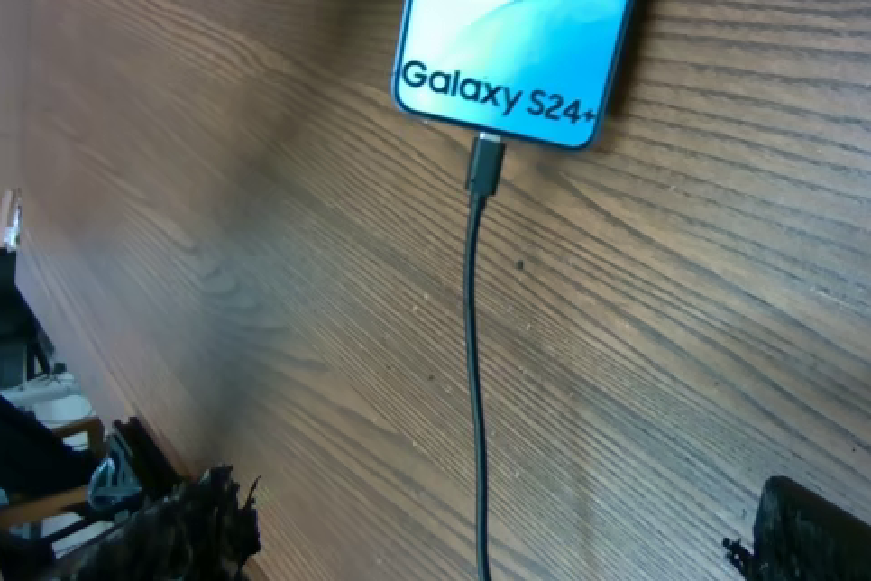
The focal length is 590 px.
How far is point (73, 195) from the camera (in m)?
0.62
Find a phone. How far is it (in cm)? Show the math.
Pixel: (511, 36)
Opposite edges: (402, 17), (618, 61)
Span in the image = √((618 − 402)² + (61 − 17)²) = 220 px
Real span ≈ 8.4 cm
Distance = focal length × real span / span in the image = 590 × 8.4 / 220 = 22.5 cm
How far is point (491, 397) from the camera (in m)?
0.28
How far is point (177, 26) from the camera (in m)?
0.45
